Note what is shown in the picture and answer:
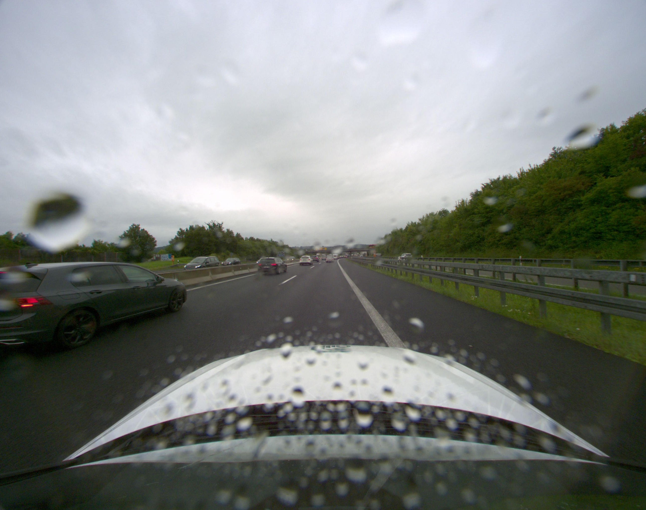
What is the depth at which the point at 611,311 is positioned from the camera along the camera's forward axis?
407 centimetres

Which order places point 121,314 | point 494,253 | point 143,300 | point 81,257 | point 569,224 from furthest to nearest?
point 81,257 → point 494,253 → point 569,224 → point 143,300 → point 121,314

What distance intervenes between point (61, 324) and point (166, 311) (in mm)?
2451

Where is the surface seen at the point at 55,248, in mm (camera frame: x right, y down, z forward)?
(-63463, -1198, 56382)

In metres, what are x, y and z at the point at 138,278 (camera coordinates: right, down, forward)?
(-4.42, 0.56, 5.64)

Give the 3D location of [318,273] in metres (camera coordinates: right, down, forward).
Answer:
(-0.81, 1.71, 20.59)

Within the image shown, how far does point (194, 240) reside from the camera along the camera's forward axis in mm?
51530

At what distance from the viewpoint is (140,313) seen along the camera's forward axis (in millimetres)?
5564

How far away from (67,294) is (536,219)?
34491 millimetres

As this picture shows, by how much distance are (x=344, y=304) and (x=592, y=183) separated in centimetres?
2941

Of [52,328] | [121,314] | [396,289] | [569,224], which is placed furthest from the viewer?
[569,224]

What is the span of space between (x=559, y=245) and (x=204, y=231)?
57.5m

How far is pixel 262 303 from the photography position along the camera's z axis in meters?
7.77

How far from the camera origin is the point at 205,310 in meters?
6.86

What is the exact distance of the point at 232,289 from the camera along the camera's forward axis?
37.2ft

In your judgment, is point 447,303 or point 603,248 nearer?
point 447,303

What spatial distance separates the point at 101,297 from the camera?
4582mm

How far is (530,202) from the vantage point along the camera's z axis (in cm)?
2606

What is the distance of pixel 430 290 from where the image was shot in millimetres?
10115

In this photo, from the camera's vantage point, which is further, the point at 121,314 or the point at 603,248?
the point at 603,248

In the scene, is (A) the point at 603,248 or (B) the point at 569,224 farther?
(B) the point at 569,224

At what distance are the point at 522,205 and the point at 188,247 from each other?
189 ft

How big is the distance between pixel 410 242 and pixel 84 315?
6763 centimetres
